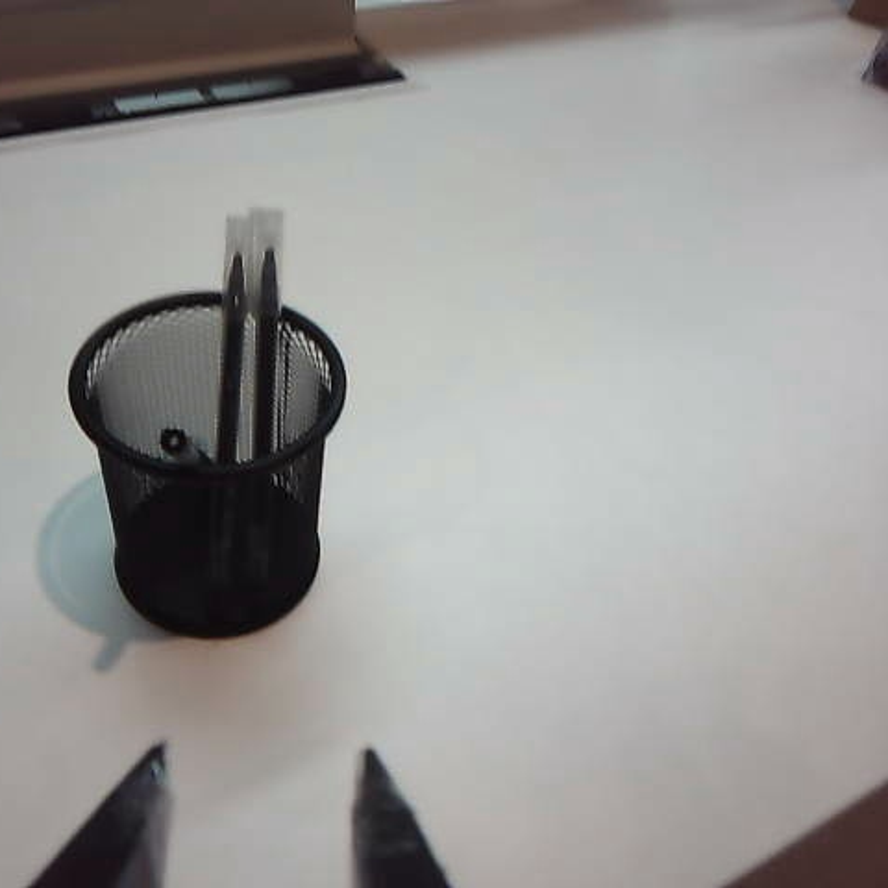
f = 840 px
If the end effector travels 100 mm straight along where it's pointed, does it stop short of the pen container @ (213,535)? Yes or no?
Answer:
yes
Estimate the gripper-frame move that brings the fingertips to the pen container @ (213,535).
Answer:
1.4 in to the left, 3.3 in down, 6.5 in forward
